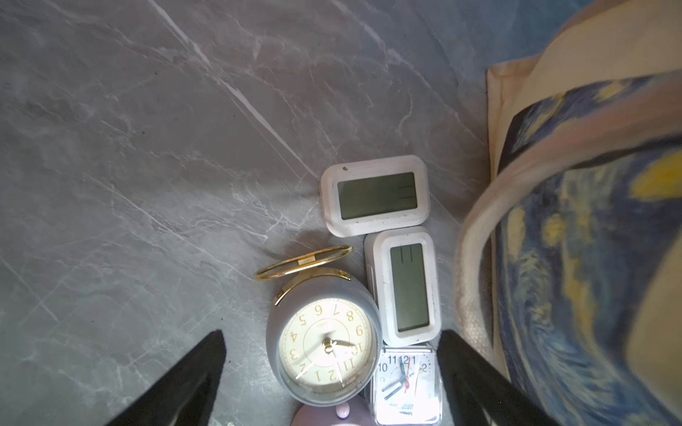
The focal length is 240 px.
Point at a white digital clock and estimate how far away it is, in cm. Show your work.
Position in the image: (407, 288)
Endpoints: (397, 229), (410, 344)
Apparent span = sqrt((410 - 397)^2 + (344 - 229)^2) = 116 px
Actual span ≈ 8.8 cm
Depth = focal length * actual span / apparent span = 240 * 8.8 / 116 = 18.2 cm
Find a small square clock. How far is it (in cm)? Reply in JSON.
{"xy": [405, 383], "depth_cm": 20.0}
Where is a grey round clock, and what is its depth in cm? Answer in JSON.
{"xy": [324, 342], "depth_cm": 17.1}
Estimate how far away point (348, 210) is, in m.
0.189
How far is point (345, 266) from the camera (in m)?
0.217
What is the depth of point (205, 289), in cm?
20.1
